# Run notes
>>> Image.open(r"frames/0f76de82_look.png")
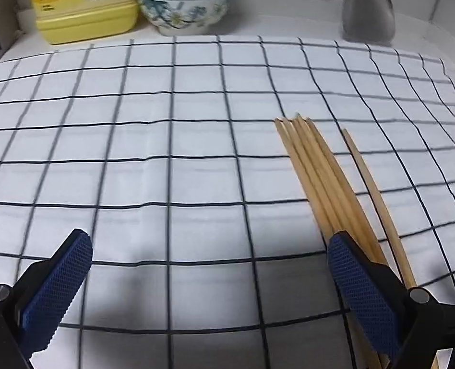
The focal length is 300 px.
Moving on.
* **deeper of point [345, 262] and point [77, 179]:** Point [77, 179].
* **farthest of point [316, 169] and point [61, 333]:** Point [316, 169].
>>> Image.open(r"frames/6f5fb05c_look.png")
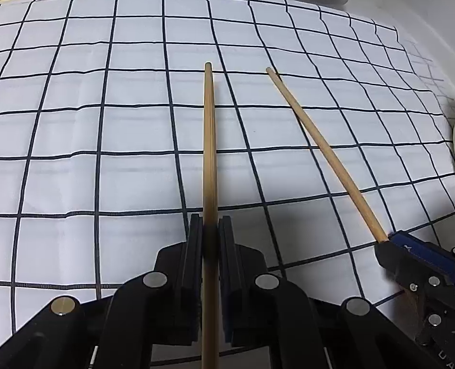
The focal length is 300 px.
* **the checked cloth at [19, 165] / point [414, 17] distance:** 61.0 centimeters.
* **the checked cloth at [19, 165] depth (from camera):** 14.4 centimeters.
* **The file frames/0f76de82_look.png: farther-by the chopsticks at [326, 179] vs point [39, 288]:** 12.9 centimeters.
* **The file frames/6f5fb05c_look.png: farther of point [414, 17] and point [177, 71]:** Point [414, 17].
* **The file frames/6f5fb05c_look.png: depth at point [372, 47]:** 31.2 centimeters.
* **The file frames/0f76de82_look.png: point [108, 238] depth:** 16.1 centimeters.
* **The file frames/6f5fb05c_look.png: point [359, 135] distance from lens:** 22.3 centimeters.
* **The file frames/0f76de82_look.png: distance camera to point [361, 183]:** 20.2 centimeters.
